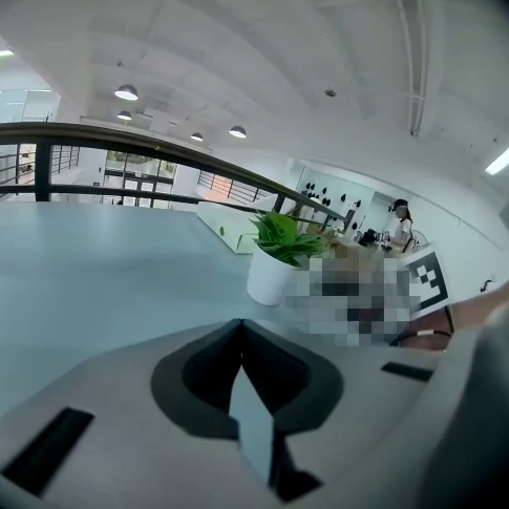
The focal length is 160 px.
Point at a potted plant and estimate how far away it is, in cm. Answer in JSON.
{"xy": [280, 249], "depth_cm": 25.7}
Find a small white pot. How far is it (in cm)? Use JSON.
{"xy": [269, 274], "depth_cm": 24.8}
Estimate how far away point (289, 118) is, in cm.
385.2
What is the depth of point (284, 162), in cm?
453.4
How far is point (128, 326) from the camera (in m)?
0.155
